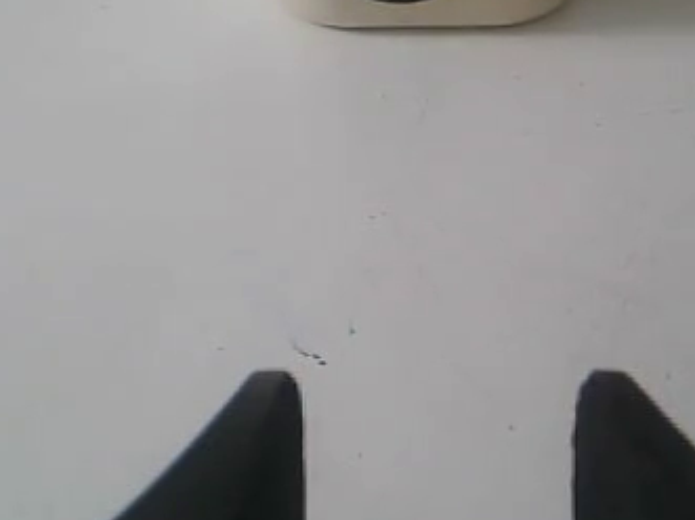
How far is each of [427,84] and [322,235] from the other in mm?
111

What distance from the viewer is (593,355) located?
32.9cm

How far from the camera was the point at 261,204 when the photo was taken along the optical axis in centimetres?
40.0

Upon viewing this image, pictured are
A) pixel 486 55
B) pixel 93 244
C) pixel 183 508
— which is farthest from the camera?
pixel 486 55

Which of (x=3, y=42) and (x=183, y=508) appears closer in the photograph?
(x=183, y=508)

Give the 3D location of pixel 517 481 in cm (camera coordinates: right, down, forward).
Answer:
(4.8, 6.2, 29.6)

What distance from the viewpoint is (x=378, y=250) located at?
374 millimetres

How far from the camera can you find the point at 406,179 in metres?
0.405

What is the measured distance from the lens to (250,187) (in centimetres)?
40.8

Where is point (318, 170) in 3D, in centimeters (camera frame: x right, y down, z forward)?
(-1.2, -3.6, 41.4)

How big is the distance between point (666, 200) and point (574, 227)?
40mm

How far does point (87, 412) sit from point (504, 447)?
0.416ft

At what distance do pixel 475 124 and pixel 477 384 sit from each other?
145mm

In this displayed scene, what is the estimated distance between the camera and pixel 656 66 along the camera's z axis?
0.457m

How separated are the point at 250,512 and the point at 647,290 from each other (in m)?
0.280

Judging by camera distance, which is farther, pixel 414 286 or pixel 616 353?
pixel 414 286

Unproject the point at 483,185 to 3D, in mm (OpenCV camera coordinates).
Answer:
(53, -29, 400)

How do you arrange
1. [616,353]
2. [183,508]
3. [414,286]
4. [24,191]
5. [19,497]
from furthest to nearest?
1. [24,191]
2. [414,286]
3. [616,353]
4. [19,497]
5. [183,508]

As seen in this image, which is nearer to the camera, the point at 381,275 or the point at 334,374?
the point at 334,374

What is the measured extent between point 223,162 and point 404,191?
3.02 inches

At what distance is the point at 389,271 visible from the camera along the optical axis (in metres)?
0.366

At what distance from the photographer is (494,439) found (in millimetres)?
307

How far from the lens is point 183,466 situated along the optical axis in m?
0.097
